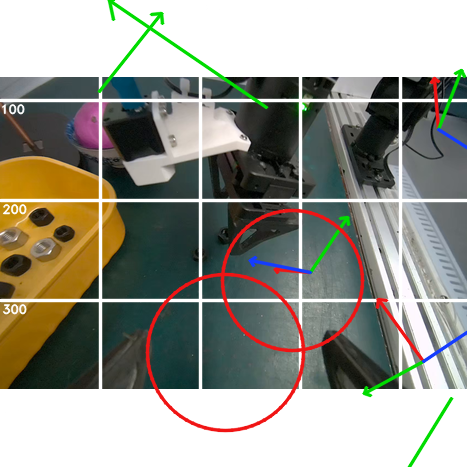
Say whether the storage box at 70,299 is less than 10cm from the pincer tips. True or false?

false

